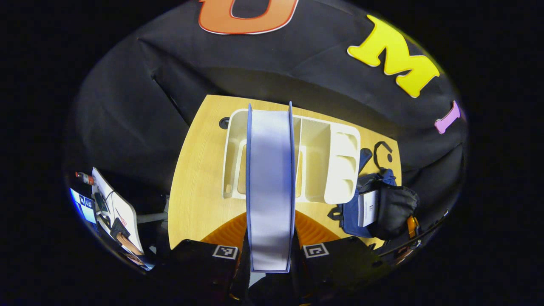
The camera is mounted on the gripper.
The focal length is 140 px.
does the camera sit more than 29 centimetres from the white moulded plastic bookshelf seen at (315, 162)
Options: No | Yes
Yes
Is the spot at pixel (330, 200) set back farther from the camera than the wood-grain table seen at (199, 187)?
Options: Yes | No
No
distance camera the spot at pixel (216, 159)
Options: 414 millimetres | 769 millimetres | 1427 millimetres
414 millimetres
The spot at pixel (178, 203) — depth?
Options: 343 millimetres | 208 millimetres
343 millimetres
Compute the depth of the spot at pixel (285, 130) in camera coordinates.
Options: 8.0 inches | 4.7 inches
4.7 inches
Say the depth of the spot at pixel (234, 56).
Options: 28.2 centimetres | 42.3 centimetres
28.2 centimetres
